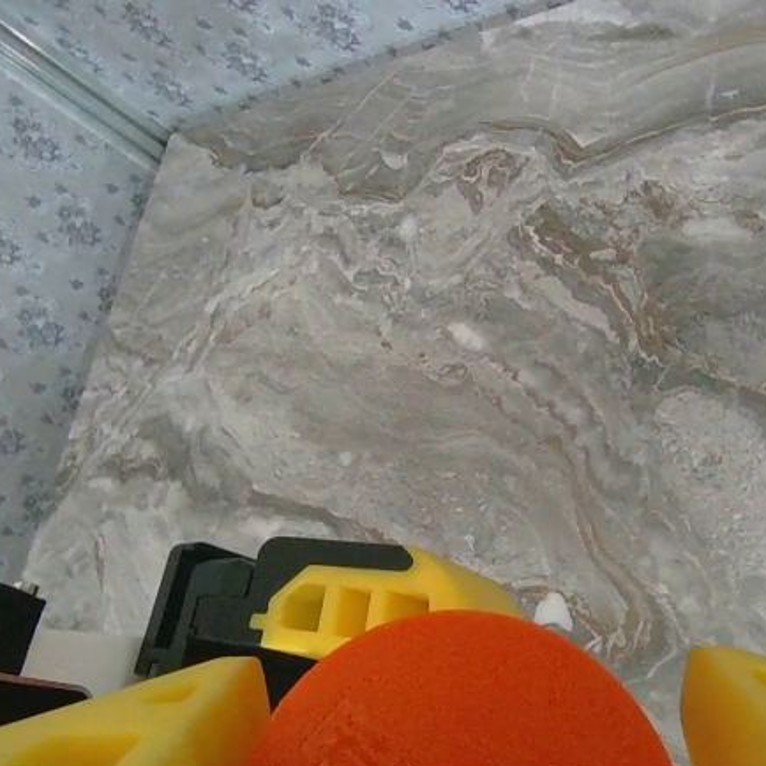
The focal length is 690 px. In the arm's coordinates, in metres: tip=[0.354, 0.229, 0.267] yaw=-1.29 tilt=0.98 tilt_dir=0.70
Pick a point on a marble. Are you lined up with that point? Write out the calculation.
Marble: pixel (618, 304)
Going straight down, the gripper lands at: (474, 685)
Error right in the image ≈ -0.045 m, after correcting for the viewing angle (in raw pixels, the point is right of the landing spot)
Error up in the image ≈ 0.213 m
Image right, in the arm's axes = (cos(yaw), sin(yaw)) = (cos(-1.29), sin(-1.29)) = (0.277, -0.961)
Image up, in the arm's axes = (-sin(yaw), cos(yaw)) = (0.961, 0.277)
Move = error right × image right + error up × image up = -0.045 × (0.277, -0.961) + 0.213 × (0.961, 0.277) = (0.192, 0.102) m
New position = tip + move = (0.354, 0.229) + (0.192, 0.102) = (0.546, 0.331) m
Distance to move = √(0.192² + 0.102²) = 0.217 m
Lined up (within 0.02 m)? 0.217 ≥ 0.02, so no
